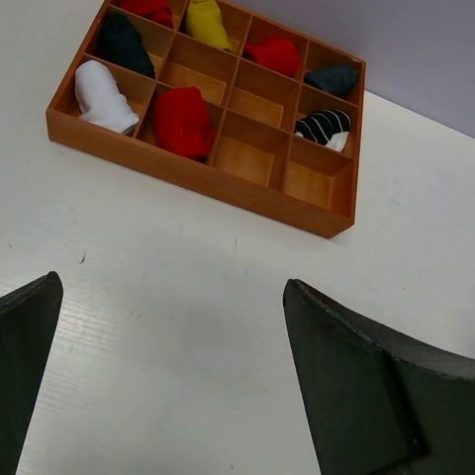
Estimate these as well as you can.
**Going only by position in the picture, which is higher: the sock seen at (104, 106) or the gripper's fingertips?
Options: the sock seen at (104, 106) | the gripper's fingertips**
the sock seen at (104, 106)

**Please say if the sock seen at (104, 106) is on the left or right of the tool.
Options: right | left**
left

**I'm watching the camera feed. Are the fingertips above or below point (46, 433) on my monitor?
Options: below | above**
above

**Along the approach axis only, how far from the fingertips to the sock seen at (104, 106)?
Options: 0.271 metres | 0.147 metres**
0.271 metres

